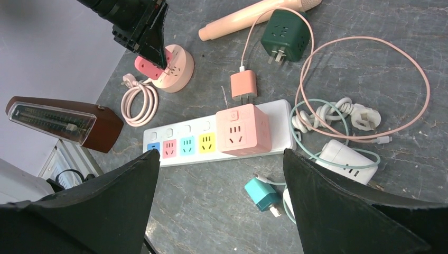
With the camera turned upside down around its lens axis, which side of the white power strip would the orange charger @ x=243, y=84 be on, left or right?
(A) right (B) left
(B) left
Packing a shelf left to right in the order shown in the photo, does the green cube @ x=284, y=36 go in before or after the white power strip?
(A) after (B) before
(A) after
